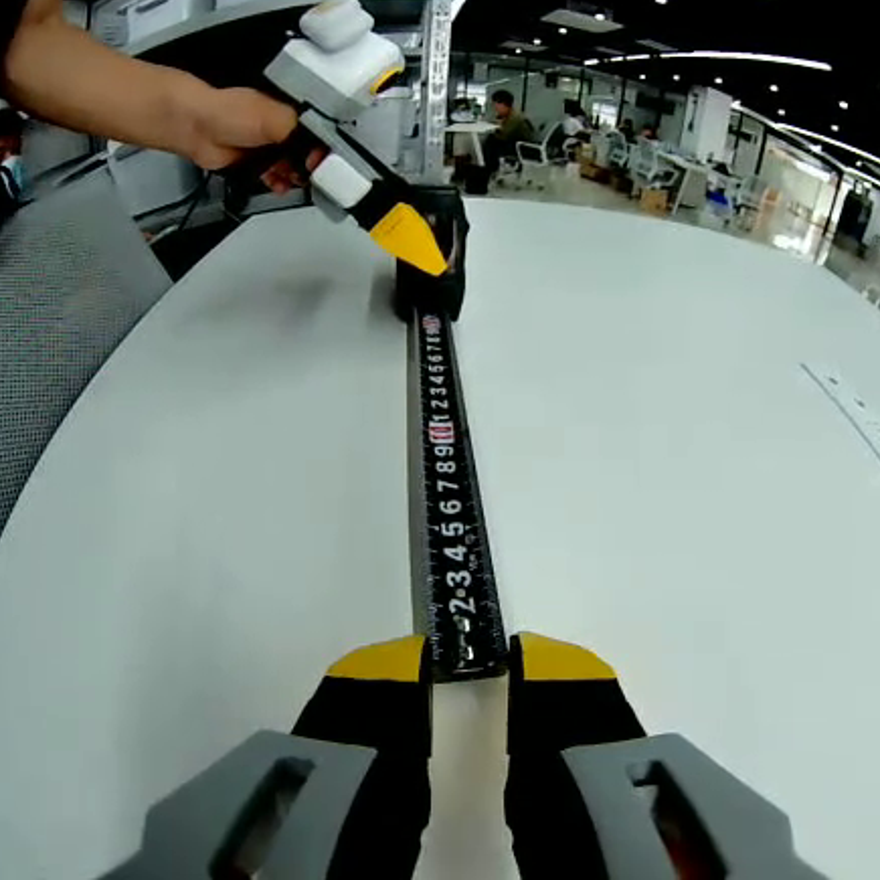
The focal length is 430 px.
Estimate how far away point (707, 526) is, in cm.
16.9
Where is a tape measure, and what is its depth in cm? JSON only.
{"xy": [460, 595], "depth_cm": 12.3}
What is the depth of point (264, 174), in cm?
23.5
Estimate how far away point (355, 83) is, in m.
0.18
